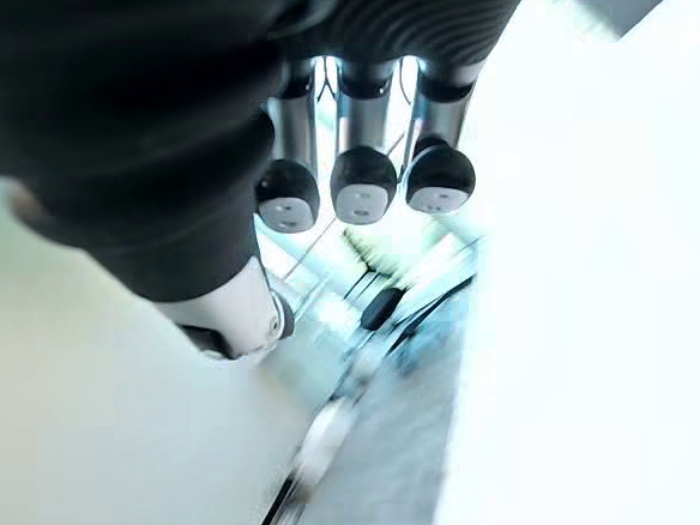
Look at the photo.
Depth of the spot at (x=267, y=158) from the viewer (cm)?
6.8 cm.
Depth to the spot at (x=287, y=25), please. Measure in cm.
6.3 cm.
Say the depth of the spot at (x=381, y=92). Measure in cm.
12.9 cm.
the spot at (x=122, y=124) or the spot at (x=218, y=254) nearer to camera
The spot at (x=122, y=124).
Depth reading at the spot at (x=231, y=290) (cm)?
9.3 cm.
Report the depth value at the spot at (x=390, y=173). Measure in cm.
14.2 cm.
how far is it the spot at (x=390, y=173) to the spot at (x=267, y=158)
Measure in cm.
8.2 cm.
